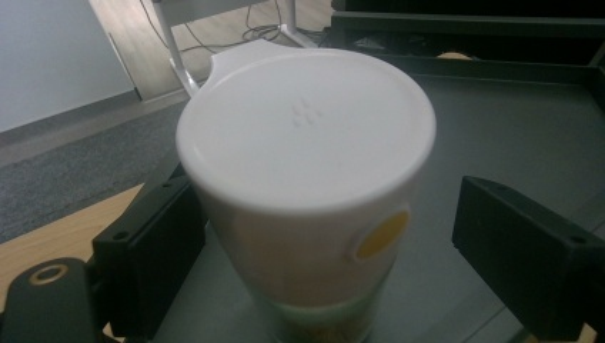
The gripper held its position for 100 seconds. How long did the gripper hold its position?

It held its position for 100 seconds.

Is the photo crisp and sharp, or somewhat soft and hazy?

Somewhat soft and hazy

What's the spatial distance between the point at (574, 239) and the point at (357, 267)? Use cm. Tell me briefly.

I'd say 4.9 cm.

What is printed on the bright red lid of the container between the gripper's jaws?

The lid is white, not red.

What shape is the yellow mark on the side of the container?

Oval

